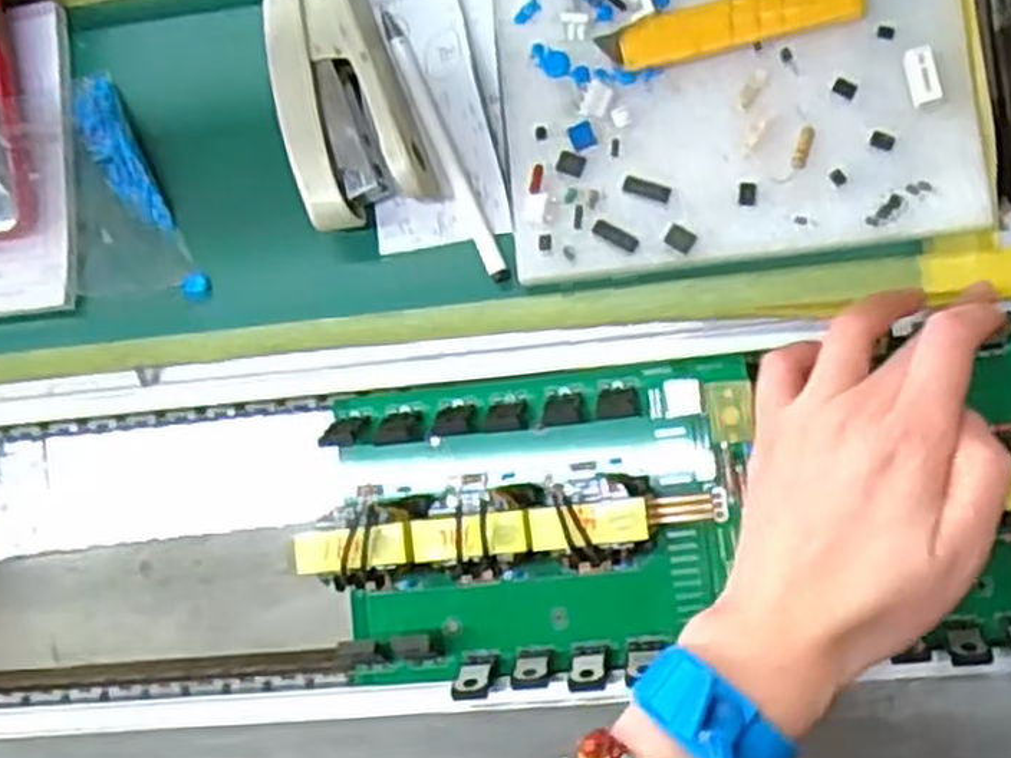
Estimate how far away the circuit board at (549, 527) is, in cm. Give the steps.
Edges: (294, 535), (737, 535)
Physical size ≈ 17.6 cm
Size in the image = 737 − 294 = 443 px
Focal length ≈ 1070 px
Distance = focal length × physical size ÷ size in the image = 1070 × 17.6 ÷ 443 = 42.5 cm
